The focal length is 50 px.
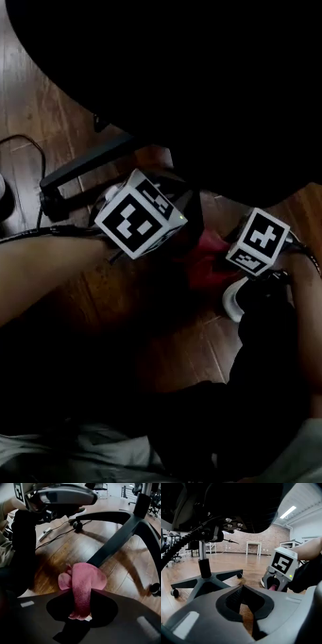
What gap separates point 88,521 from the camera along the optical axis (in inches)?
14.29

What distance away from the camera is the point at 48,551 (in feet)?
1.145

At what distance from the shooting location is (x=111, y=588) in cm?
17.3

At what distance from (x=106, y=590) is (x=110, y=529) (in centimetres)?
37.8

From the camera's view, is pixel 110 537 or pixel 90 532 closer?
pixel 110 537

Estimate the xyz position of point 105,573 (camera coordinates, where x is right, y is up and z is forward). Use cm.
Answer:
(10.6, -4.4, 20.1)

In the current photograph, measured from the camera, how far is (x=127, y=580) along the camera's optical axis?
6.37 inches

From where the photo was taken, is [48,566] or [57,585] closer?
[57,585]

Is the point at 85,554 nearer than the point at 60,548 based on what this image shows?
Yes

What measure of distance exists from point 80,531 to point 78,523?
0.201 feet

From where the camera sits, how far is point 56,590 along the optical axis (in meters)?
0.229

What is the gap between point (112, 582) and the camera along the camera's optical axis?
18.0 centimetres

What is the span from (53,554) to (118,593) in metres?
0.415

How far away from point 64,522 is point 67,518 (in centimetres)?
10.5

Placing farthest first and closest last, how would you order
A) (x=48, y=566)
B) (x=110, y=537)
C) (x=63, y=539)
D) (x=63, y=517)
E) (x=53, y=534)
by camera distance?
(x=63, y=517) → (x=53, y=534) → (x=63, y=539) → (x=48, y=566) → (x=110, y=537)

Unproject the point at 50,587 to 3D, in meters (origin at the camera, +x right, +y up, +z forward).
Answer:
(-0.165, -0.134, 0.243)

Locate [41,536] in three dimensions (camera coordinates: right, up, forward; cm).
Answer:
(-43.9, 30.0, 44.1)

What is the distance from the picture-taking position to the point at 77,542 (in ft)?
0.985

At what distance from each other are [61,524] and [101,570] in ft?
2.015

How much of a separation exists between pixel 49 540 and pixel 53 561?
0.816ft

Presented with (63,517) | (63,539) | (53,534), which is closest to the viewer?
(63,539)

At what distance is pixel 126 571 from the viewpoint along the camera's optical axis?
0.175m

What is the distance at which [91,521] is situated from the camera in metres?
0.354
